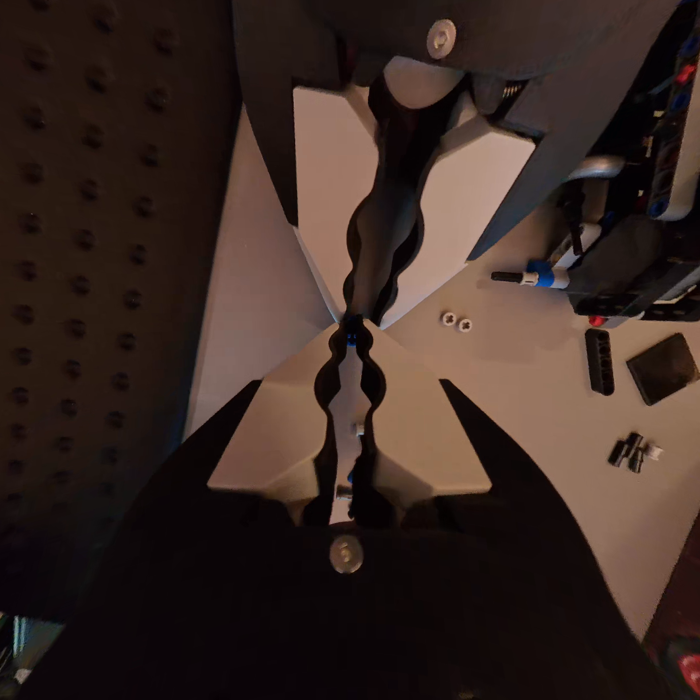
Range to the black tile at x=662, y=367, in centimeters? 17.1cm
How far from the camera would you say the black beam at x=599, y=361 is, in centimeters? 16.4cm
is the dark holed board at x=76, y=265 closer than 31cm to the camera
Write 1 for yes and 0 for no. 1
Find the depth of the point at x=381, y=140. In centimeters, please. 8.8cm
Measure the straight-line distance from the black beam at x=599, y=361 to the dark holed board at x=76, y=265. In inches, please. 10.8in
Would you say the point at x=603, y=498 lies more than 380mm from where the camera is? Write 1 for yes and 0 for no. 0
